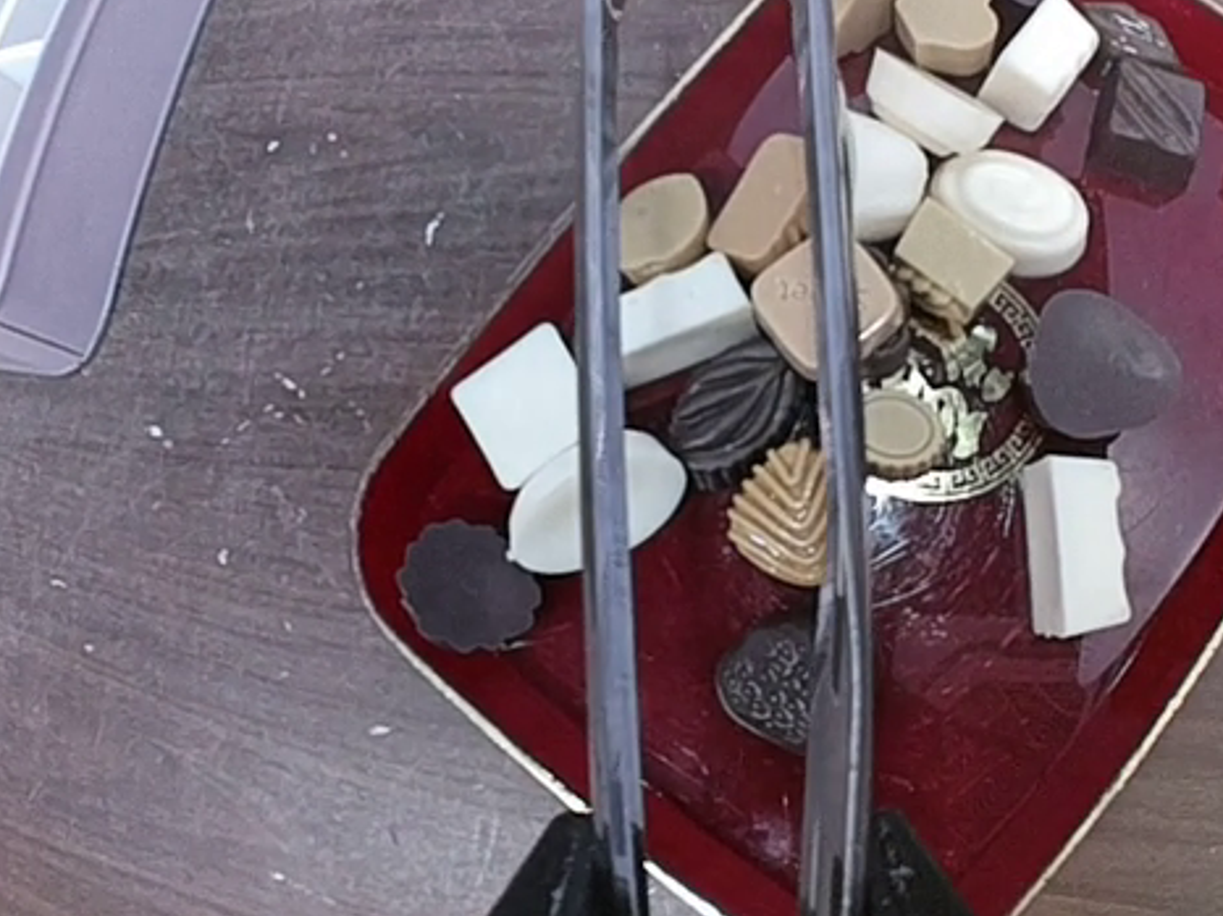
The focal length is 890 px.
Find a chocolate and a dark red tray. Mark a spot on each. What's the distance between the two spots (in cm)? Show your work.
Chocolate: pixel (744, 402), depth ≈ 18.3 cm
Dark red tray: pixel (1006, 730), depth ≈ 17.4 cm
Difference across the image ≈ 9.1 cm
Depth difference = 18.3 - 17.4 = 0.9 cm
Straight-line distance = sqrt(difference across the image^2 + depth difference^2) = sqrt(9.1^2 + 0.9^2) = 9.1 cm
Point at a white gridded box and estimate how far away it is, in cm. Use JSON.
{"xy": [32, 43], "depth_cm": 20.2}
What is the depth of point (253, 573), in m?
0.207
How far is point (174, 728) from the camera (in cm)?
19.9
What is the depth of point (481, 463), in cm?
19.8
